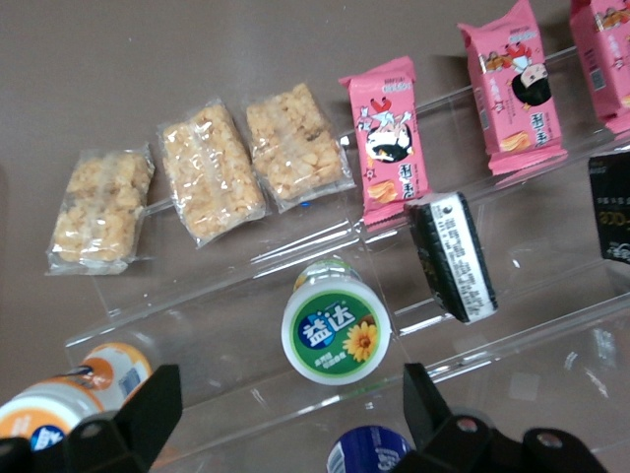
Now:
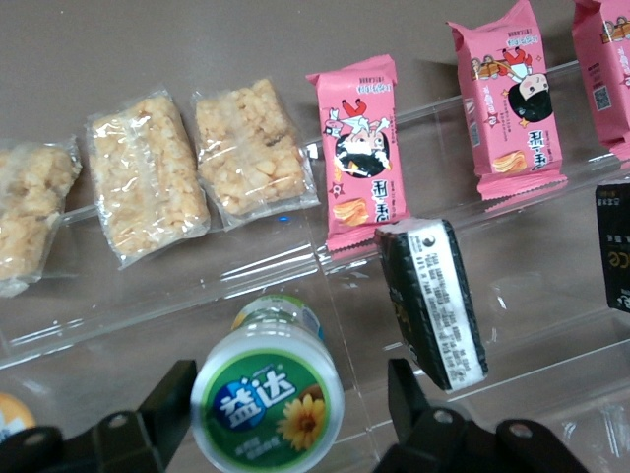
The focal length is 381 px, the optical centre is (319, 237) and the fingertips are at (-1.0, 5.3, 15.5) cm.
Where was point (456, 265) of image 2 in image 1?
[469, 226]
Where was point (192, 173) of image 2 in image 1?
[248, 167]
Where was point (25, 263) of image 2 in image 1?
[124, 247]
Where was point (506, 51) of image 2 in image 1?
[508, 47]
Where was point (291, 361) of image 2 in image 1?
[351, 298]
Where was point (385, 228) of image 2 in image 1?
[412, 202]
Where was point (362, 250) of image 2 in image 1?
[393, 223]
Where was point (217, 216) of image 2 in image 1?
[270, 201]
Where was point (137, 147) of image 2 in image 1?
[202, 148]
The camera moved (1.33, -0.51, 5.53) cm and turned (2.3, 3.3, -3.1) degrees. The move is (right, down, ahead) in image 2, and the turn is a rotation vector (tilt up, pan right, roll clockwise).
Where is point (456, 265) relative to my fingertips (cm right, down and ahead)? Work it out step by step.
Match in image 1: (469, 226)
Lens distortion: small
With the camera's turn undone = (469, 226) rotated by (-2.3, -3.3, 3.1) degrees = (444, 249)
Shift in y = 249 - 265 = -16 px
Pixels from centre = 249 - 237 = 12 px
Depth = (focal length · move down - pixels from centre · move ahead) / shift = (381 · (-0.51) - 12 · 5.53) / (-16) = (-194.31 - 66.36) / (-16) = -260.67 / (-16) = 16.3 cm
Right of the camera = (x - centre x) · depth / focal length = (456 - 319) · 16.3 / 381 = 5.9 cm
Down from the camera = (y - centre y) · depth / focal length = (265 - 237) · 16.3 / 381 = 1.2 cm
From the fingertips = (right, down, depth) - fingertips = (5.9, 1.2, 16.3) - (-1.0, 5.3, 15.5) = (6.9, -4.1, 0.8) cm
Between the fingers? no
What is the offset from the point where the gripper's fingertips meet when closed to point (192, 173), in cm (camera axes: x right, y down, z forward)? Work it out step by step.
Match in image 1: (248, 167)
Lens distortion: small
With the camera's turn undone = (248, 167) rotated by (-2.3, -3.3, 3.1) degrees = (229, 178)
Shift in x = 229 - 192 = 37 px
Pixels from centre = 229 - 319 = -90 px
Depth = (focal length · move right - pixels from centre · move ahead) / shift = (381 · 1.33 - (-90) · 5.53) / 37 = (506.73 - (-497.7)) / 37 = 1004.43 / 37 = 27.1 cm
Right of the camera = (x - centre x) · depth / focal length = (192 - 319) · 27.1 / 381 = -9.0 cm
Down from the camera = (y - centre y) · depth / focal length = (173 - 237) · 27.1 / 381 = -4.6 cm
From the fingertips = (right, down, depth) - fingertips = (-9.0, -4.6, 27.1) - (-1.0, 5.3, 15.5) = (-8.0, -9.9, 11.6) cm
Between the fingers? no
